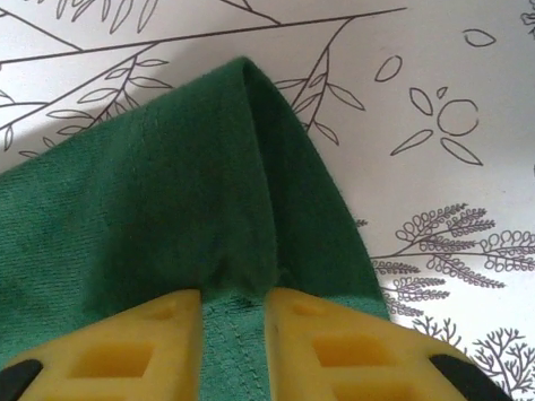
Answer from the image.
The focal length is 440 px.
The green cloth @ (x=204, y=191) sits 3 centimeters from the gripper's fingertips.
